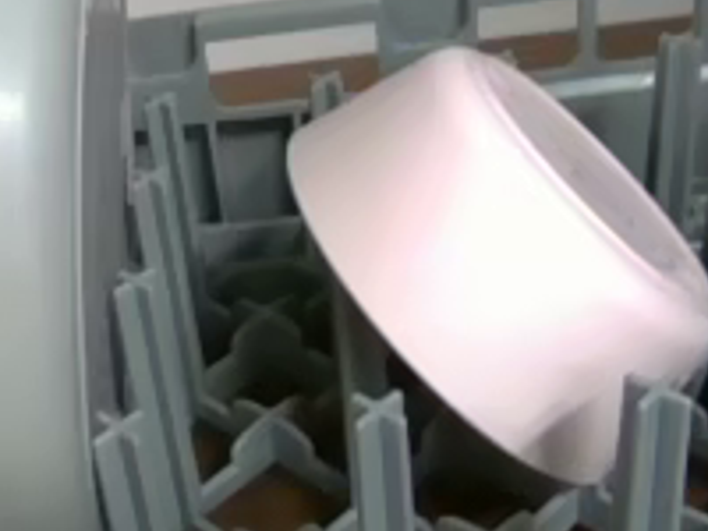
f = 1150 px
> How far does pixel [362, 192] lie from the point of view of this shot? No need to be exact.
11 inches.
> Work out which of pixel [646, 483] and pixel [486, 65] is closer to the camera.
Pixel [646, 483].
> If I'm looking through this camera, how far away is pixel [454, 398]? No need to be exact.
11 inches.
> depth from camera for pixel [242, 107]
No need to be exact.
17 inches.
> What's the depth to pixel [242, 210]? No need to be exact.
18 inches.
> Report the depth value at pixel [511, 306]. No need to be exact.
11 inches.
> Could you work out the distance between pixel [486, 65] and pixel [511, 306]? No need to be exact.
3 inches.
